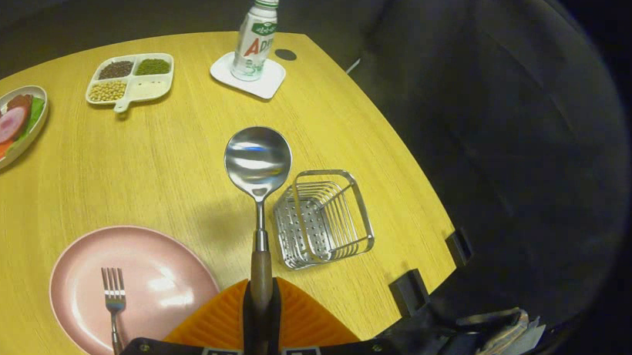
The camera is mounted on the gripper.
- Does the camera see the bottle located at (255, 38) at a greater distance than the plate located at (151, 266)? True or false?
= True
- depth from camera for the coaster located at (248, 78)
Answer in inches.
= 17.3
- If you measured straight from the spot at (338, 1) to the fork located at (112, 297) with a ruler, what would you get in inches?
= 36.3
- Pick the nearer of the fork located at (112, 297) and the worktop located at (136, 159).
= fork
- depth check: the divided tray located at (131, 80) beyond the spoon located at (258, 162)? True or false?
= True
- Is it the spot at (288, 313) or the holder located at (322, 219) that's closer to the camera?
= spot at (288, 313)
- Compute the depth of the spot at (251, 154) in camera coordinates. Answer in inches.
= 6.2
